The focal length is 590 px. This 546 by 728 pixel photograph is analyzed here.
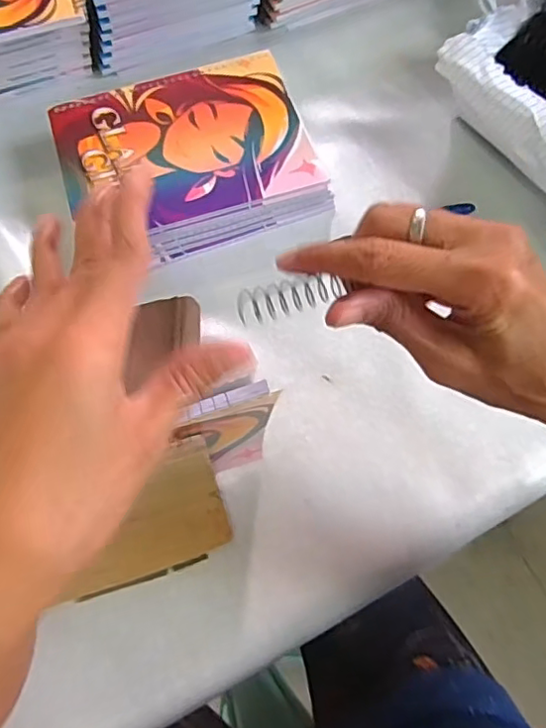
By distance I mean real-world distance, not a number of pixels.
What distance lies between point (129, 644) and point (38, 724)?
0.227ft

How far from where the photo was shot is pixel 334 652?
1.858 feet

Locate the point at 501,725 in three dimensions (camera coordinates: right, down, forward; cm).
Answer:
(17.4, 27.9, 48.7)

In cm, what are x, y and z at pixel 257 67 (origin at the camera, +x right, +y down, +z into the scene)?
(-1.5, -25.4, 49.1)

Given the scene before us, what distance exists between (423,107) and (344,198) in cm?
12.3

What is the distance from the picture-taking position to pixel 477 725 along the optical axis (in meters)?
0.480

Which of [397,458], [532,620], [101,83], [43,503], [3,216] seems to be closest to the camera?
[43,503]

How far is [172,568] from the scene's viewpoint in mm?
385

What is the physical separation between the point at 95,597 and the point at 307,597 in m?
0.137

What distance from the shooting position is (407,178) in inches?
20.62

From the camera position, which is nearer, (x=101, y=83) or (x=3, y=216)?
(x=3, y=216)

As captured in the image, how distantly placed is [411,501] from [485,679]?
22.0cm

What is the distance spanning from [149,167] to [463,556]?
1074 mm

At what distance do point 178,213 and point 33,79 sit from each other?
24.1 cm

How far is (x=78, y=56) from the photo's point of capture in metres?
0.527

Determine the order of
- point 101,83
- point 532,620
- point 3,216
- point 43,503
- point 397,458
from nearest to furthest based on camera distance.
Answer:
point 43,503, point 397,458, point 3,216, point 101,83, point 532,620

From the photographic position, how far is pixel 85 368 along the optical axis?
0.594 ft

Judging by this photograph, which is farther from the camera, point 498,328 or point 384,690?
point 384,690

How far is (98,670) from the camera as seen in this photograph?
0.368 meters

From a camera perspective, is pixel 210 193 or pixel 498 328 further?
pixel 210 193

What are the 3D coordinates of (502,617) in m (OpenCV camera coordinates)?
(0.447, 0.497, 1.230)

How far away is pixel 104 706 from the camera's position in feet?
1.186

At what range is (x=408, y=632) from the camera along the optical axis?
548mm
